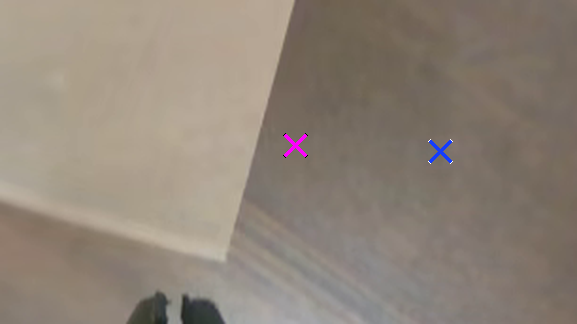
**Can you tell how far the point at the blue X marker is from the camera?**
Around 43.2 cm

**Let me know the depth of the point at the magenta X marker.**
Around 40.6 cm

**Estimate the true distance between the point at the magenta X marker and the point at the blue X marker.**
Around 9.9 cm

